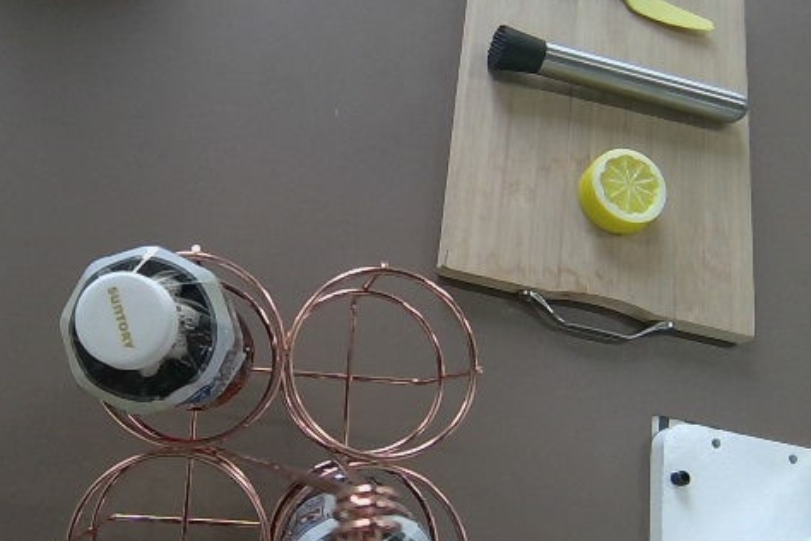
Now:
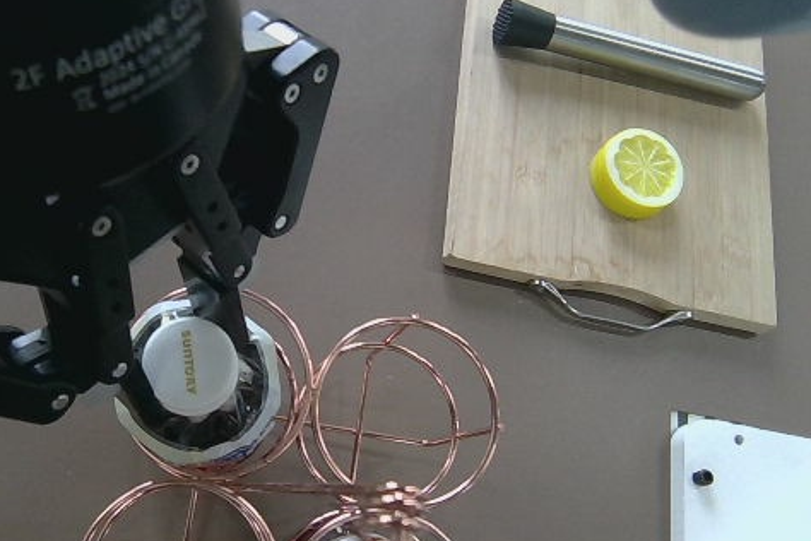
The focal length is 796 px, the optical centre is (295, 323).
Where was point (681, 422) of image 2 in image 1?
[662, 425]
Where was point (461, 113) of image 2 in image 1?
[456, 133]
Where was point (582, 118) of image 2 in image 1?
[571, 139]
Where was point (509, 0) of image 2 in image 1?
[502, 28]
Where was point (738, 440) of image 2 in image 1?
[715, 444]
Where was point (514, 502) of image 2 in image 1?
[501, 498]
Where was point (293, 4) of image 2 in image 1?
[301, 30]
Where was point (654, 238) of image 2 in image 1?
[638, 253]
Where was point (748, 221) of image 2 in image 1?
[729, 237]
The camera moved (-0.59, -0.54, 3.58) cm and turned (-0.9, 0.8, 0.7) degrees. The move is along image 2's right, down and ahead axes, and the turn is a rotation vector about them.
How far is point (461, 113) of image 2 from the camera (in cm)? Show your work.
Same point in image 1: (456, 133)
Lens distortion: small
With the camera's turn undone = (456, 133) rotated by (0.9, -0.8, -0.7) degrees = (443, 118)
Disparity in x = 443 − 461 = -18 px
Pixels from centre = 443 − 295 = 148 px
Depth = (focal length × move right − pixels from centre × move ahead) ÷ disparity = (796 × (-0.59) − 148 × 3.58) ÷ (-18) = (-469.64 − 529.84) ÷ (-18) = -999.48 ÷ (-18) = 55.5 cm
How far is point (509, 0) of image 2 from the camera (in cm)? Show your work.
Same point in image 1: (502, 28)
Lens distortion: small
With the camera's turn undone = (502, 28) rotated by (0.9, -0.8, -0.7) degrees = (488, 12)
Disparity in x = 488 − 509 = -21 px
Pixels from centre = 488 − 295 = 193 px
Depth = (focal length × move right − pixels from centre × move ahead) ÷ disparity = (796 × (-0.59) − 193 × 3.58) ÷ (-21) = (-469.64 − 690.94) ÷ (-21) = -1160.58 ÷ (-21) = 55.3 cm
